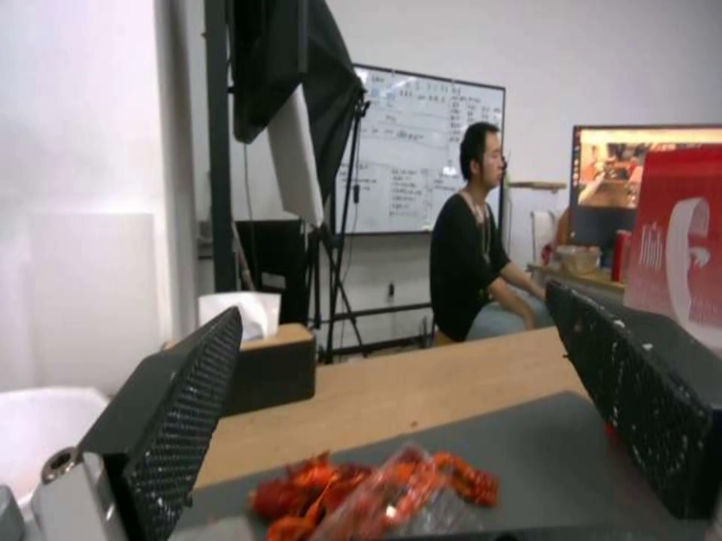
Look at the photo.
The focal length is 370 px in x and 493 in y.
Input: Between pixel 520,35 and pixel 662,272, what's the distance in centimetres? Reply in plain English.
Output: Close to 317.1 cm.
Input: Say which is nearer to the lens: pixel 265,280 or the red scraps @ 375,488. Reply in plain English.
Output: The red scraps @ 375,488 are the nearer one.
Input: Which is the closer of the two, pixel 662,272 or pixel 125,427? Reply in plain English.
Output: It looks like pixel 125,427 is nearer.
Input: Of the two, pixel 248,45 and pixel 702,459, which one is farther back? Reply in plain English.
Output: That's pixel 248,45.
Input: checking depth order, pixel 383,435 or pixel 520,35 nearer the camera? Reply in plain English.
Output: Pixel 383,435 is the nearer one.
